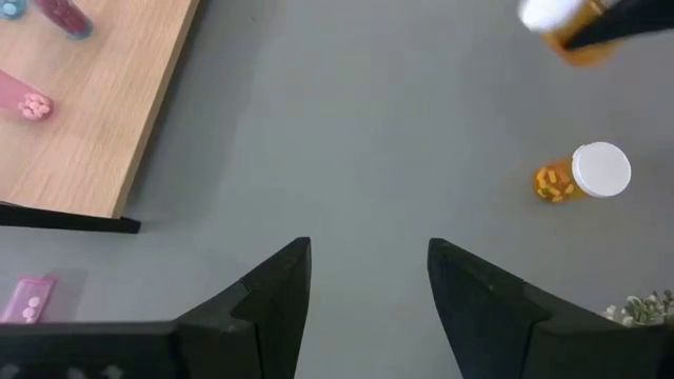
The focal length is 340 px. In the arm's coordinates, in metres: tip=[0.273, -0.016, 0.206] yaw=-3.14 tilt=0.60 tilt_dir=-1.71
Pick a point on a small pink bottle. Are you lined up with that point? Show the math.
Small pink bottle: pixel (25, 300)
Going straight down, the gripper lands at: (331, 269)
Offset right in the picture ≈ -0.248 m
Offset up in the picture ≈ -0.026 m
Picture right, in the arm's axes = (cos(yaw), sin(yaw)) = (cos(-3.14), sin(-3.14)) = (-1.000, -0.002)
Picture up, in the arm's axes = (-sin(yaw), cos(yaw)) = (0.002, -1.000)
Move = offset right · picture right + offset up · picture up = -0.248 · (-1.000, -0.002) + (-0.026) · (0.002, -1.000) = (0.248, 0.026) m
Goal = tip + move = (0.273, -0.016) + (0.248, 0.026) = (0.521, 0.010) m
Distance to move = √(0.248² + 0.026²) = 0.249 m
Lined up (within 0.02 m)? 0.249 ≥ 0.02, so no
